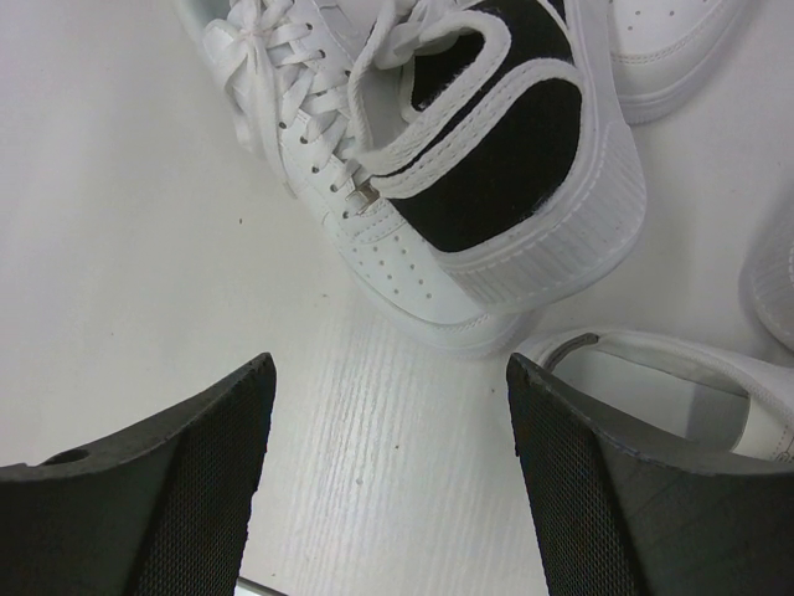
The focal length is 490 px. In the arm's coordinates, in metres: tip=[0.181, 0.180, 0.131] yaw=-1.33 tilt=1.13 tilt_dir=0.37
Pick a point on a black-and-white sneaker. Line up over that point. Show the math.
Black-and-white sneaker: at (491, 130)
Where the gripper would land: (452, 390)
Offset right in the picture: about 0.036 m
Offset up in the picture: about 0.062 m
Picture right, in the arm's axes = (cos(yaw), sin(yaw)) = (cos(-1.33), sin(-1.33)) = (0.238, -0.971)
Picture up, in the arm's axes = (-sin(yaw), cos(yaw)) = (0.971, 0.238)
Move = offset right * picture right + offset up * picture up = 0.036 * (0.238, -0.971) + 0.062 * (0.971, 0.238) = (0.069, -0.020) m
Goal = tip + move = (0.181, 0.180) + (0.069, -0.020) = (0.250, 0.160) m
Length of the move = sqrt(0.069^2 + (-0.020)^2) = 0.072 m
Lined up before moving (within 0.02 m)? 0.072 >= 0.02, so no
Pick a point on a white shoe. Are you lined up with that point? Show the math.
White shoe: at (723, 400)
Where the gripper would land: (452, 390)
Offset right in the picture: about 0.124 m
Offset up in the picture: about -0.009 m
Picture right, in the arm's axes = (cos(yaw), sin(yaw)) = (cos(-1.33), sin(-1.33)) = (0.238, -0.971)
Picture up, in the arm's axes = (-sin(yaw), cos(yaw)) = (0.971, 0.238)
Move = offset right * picture right + offset up * picture up = 0.124 * (0.238, -0.971) + (-0.009) * (0.971, 0.238) = (0.021, -0.123) m
Goal = tip + move = (0.181, 0.180) + (0.021, -0.123) = (0.202, 0.057) m
Length of the move = sqrt(0.021^2 + (-0.123)^2) = 0.125 m
Lined up (within 0.02 m)? 0.125 >= 0.02, so no
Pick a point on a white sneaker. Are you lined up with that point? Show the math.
White sneaker: at (279, 56)
Where the gripper would land: (452, 390)
Offset right in the picture: about -0.058 m
Offset up in the picture: about 0.145 m
Picture right, in the arm's axes = (cos(yaw), sin(yaw)) = (cos(-1.33), sin(-1.33)) = (0.238, -0.971)
Picture up, in the arm's axes = (-sin(yaw), cos(yaw)) = (0.971, 0.238)
Move = offset right * picture right + offset up * picture up = -0.058 * (0.238, -0.971) + 0.145 * (0.971, 0.238) = (0.127, 0.091) m
Goal = tip + move = (0.181, 0.180) + (0.127, 0.091) = (0.308, 0.271) m
Length of the move = sqrt(0.127^2 + 0.091^2) = 0.156 m
Lined up (within 0.02 m)? 0.156 >= 0.02, so no
